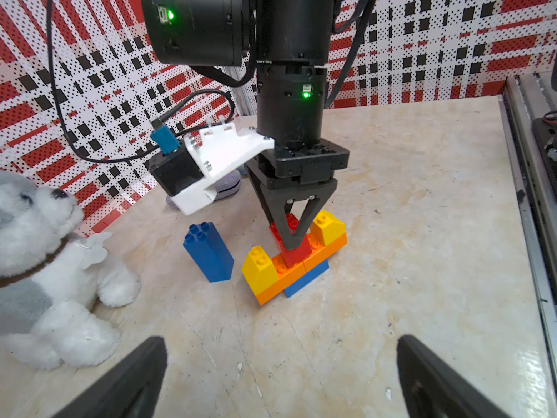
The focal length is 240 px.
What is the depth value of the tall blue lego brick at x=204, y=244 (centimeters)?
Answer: 29.6 cm
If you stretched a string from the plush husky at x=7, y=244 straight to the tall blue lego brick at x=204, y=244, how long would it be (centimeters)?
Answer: 18.4 cm
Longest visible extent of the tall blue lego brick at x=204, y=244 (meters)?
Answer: 0.086 m
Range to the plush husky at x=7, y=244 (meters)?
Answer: 0.232 m
